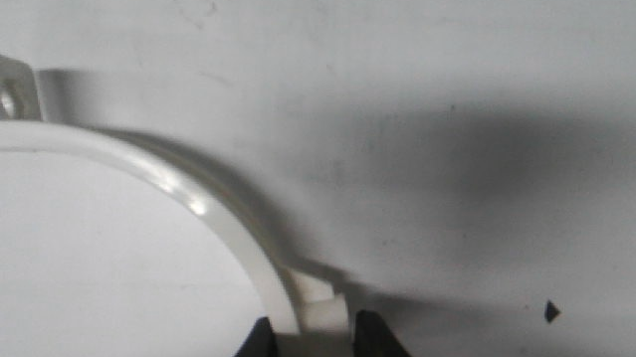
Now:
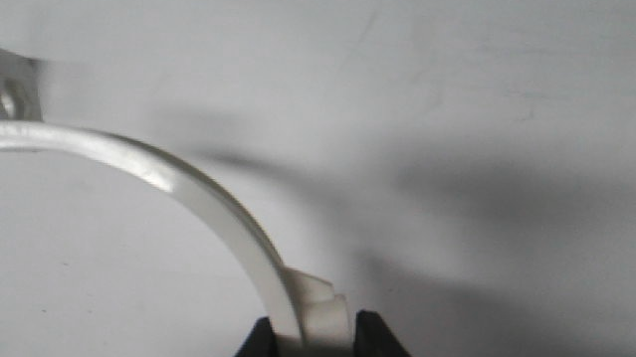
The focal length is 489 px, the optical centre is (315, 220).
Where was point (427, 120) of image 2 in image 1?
out of view
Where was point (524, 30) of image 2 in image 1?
out of view
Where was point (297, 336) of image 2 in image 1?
moved
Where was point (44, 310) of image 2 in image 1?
out of view
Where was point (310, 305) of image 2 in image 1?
moved
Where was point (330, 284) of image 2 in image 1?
moved
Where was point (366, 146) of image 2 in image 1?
out of view
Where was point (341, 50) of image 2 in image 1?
out of view
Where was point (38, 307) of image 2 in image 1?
out of view
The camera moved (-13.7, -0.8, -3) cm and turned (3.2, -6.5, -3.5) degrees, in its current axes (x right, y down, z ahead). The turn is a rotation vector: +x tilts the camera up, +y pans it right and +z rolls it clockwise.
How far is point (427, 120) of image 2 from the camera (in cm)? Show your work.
Match in image 1: out of view, so can't triangulate
Depth by eye ~ 17.4 cm
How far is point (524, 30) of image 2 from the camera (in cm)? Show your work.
Match in image 1: out of view, so can't triangulate
Depth by eye ~ 16.8 cm
